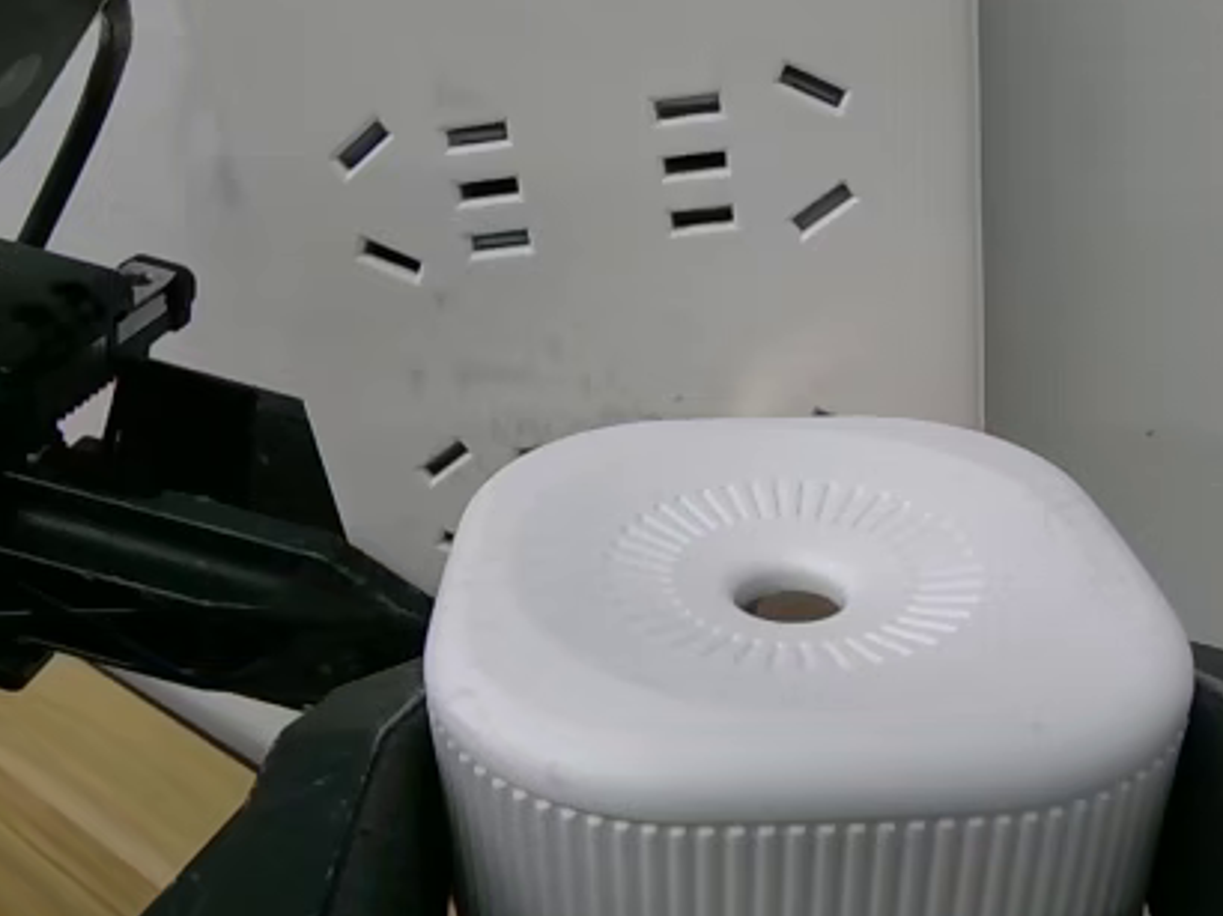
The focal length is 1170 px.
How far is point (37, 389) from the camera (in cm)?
15.4
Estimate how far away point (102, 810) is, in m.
0.45
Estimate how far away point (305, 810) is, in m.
0.07
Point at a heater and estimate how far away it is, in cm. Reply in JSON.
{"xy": [812, 738], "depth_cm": 7.2}
